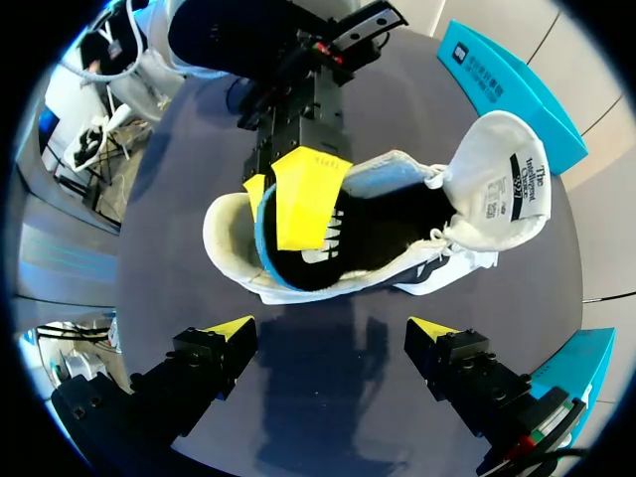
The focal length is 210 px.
Point (392, 376) and point (389, 78): how much farther off is the second one in centimeters? Return JSON.
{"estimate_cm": 10.2}
The insole at pixel (261, 234) and point (425, 86): how much farther off is the second one in centimeters? Return JSON.
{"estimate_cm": 20.7}
Point (331, 165) and point (231, 183): how much farther off is the second one in centimeters? Return JSON.
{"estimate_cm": 15.0}
Point (238, 245) and point (295, 332): how much farther off is the second one in centimeters? Return JSON.
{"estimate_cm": 8.9}
Work out how far point (331, 165) is from the insole at pixel (261, 234). (in centimeters) Return JSON.
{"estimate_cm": 3.9}
Tell me the distance between point (389, 78) and point (295, 332). (in centimeters) Return JSON.
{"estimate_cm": 43.2}
